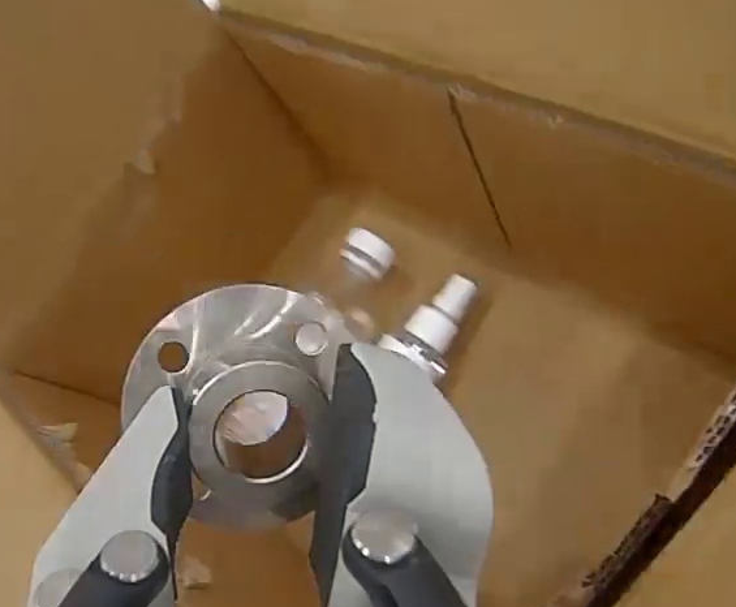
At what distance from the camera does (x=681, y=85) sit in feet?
0.678

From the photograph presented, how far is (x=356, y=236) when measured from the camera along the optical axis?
387 millimetres

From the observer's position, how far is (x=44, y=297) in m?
0.324

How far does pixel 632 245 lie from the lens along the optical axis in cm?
28.1

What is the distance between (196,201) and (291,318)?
0.874 ft

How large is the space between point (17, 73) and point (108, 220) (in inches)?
3.28

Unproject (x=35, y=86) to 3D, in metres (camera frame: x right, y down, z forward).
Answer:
(-0.158, -0.104, 0.290)

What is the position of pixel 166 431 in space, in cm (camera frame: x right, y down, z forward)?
(-3.6, 2.2, 10.4)

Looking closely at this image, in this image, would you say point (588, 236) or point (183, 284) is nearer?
point (588, 236)

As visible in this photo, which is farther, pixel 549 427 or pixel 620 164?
pixel 549 427

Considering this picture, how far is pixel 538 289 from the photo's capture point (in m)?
0.381

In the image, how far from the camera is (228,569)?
0.274 m

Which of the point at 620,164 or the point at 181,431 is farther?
the point at 620,164

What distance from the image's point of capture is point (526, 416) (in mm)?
357

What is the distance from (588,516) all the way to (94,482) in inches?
11.50

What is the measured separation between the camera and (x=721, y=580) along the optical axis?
16.2 cm

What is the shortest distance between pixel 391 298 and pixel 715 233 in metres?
0.211

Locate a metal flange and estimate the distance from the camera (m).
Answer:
[220,347], 0.126 m
